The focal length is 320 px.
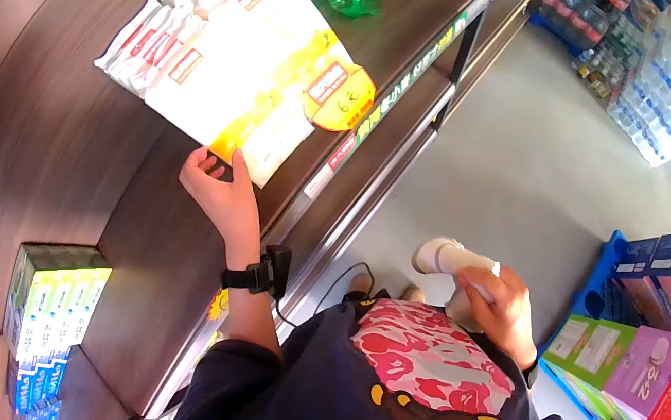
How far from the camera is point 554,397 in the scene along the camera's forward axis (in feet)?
3.43

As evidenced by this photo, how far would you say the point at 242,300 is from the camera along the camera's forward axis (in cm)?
35.9

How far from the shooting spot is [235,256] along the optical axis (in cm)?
36.7

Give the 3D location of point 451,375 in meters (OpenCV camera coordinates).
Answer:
(0.099, 0.133, 0.223)

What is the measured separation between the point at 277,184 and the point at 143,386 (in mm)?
463

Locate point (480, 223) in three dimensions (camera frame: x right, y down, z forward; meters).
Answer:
(0.614, 0.039, 1.253)

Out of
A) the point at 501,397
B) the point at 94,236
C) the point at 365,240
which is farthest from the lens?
the point at 365,240

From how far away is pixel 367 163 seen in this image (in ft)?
3.19

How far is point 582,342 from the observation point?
0.84 m

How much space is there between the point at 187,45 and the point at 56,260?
1.339 ft

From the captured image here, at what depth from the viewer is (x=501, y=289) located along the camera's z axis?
31.2 centimetres

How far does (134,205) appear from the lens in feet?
1.70

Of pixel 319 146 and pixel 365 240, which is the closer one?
pixel 319 146

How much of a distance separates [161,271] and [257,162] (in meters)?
0.26

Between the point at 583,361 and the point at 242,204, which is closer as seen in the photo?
the point at 242,204

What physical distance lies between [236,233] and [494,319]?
32.7 cm

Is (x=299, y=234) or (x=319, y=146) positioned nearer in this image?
(x=319, y=146)

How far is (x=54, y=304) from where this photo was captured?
0.38 metres

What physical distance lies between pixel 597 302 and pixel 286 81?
1.54 meters

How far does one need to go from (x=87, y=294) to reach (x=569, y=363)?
149.2 cm

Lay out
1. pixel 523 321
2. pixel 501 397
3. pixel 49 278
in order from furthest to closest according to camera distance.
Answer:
pixel 49 278, pixel 523 321, pixel 501 397

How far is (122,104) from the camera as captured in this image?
0.42 m

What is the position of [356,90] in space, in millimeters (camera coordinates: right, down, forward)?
(34, -194, 488)
